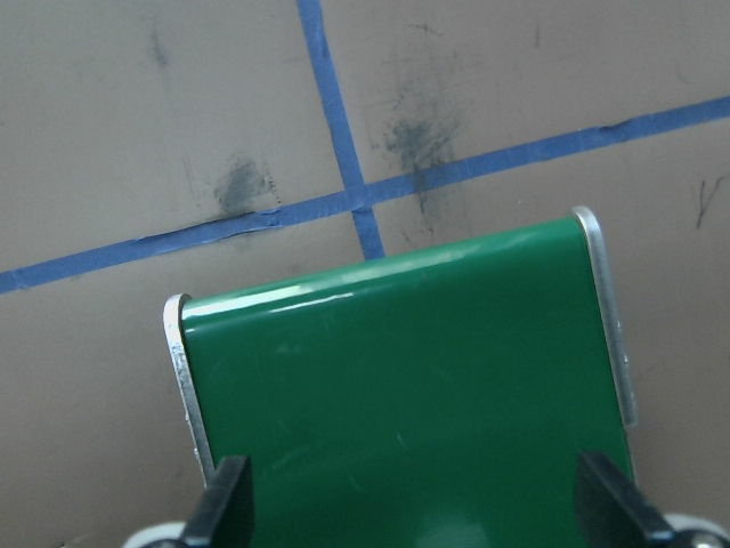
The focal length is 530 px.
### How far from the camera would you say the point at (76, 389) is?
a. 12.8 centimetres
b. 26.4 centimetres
b. 26.4 centimetres

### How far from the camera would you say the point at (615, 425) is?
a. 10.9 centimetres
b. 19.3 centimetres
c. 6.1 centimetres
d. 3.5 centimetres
b. 19.3 centimetres

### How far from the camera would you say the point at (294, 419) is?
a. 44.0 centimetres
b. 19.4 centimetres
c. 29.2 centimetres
b. 19.4 centimetres

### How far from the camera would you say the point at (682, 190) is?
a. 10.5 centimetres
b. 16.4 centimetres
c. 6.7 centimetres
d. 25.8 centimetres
d. 25.8 centimetres

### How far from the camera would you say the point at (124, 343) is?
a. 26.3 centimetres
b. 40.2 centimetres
a. 26.3 centimetres

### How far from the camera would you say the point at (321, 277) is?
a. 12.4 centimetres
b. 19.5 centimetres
b. 19.5 centimetres

